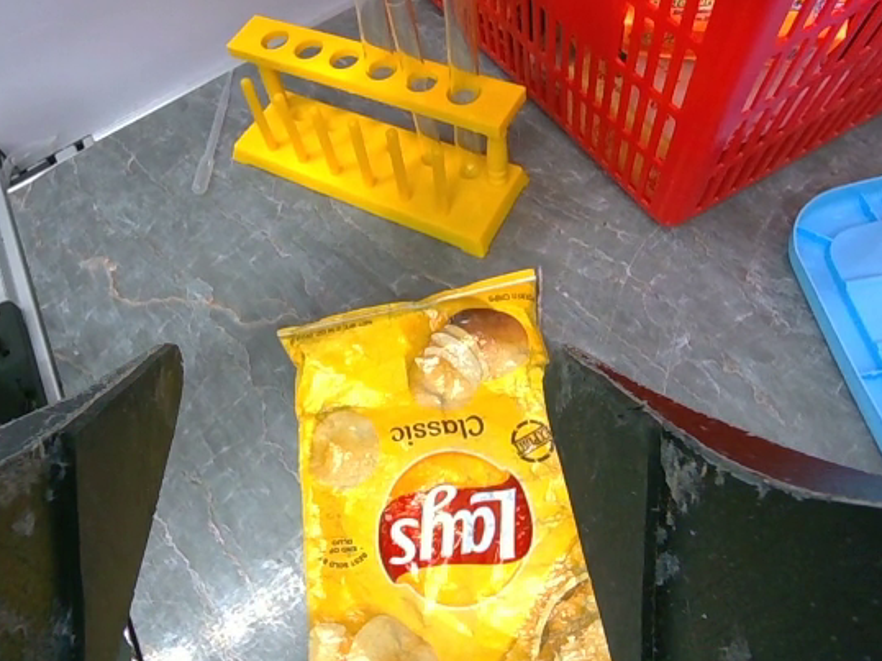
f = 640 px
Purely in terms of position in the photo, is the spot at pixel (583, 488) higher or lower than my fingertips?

lower

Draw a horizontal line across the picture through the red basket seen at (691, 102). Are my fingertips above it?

no

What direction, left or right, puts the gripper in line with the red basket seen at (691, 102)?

right

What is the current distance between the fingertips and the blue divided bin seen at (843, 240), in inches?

approximately 15.6 inches

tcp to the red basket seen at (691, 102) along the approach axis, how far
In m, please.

approximately 0.197 meters

